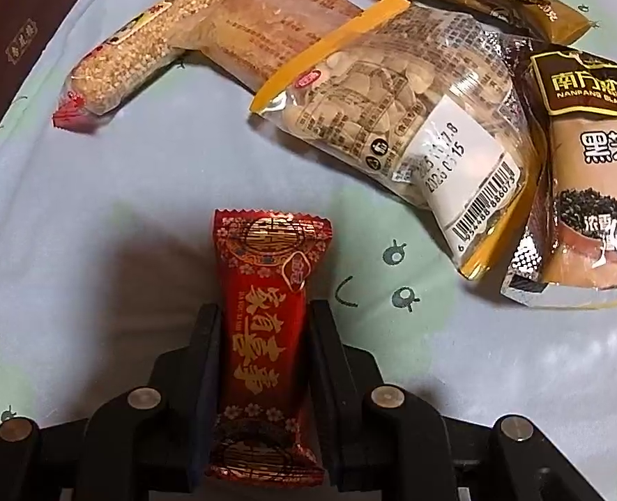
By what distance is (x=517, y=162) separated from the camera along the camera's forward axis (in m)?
0.120

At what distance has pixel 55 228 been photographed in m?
0.150

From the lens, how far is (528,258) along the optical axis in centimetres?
10.9

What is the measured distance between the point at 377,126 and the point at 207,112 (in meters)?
0.077

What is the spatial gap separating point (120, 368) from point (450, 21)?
0.160 m

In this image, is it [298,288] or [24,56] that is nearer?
[298,288]

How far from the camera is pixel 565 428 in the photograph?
0.103 metres

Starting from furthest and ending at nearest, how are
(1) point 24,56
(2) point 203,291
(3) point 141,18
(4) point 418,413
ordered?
(1) point 24,56 → (3) point 141,18 → (2) point 203,291 → (4) point 418,413

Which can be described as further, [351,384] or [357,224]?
[357,224]

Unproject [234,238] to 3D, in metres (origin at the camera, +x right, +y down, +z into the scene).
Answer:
(-0.021, -0.003, 0.124)

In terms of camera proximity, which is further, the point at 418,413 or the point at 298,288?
the point at 298,288

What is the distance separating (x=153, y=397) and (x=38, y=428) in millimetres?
25

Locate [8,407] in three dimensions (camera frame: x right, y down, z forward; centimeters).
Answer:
(-10.6, 6.2, 12.1)

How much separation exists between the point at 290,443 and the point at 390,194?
0.084 meters

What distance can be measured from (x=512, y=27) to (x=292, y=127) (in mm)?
128

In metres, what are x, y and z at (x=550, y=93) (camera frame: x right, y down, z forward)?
(0.085, -0.051, 0.123)

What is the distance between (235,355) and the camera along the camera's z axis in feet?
0.355

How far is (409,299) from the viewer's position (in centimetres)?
12.6

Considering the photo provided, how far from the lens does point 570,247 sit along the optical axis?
0.103 m

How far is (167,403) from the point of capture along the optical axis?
7.6 centimetres

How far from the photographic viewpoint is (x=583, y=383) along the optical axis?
0.352 ft

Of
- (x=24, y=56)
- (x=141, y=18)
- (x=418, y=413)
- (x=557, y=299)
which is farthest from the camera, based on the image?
(x=24, y=56)

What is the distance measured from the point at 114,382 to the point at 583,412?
14.6 cm
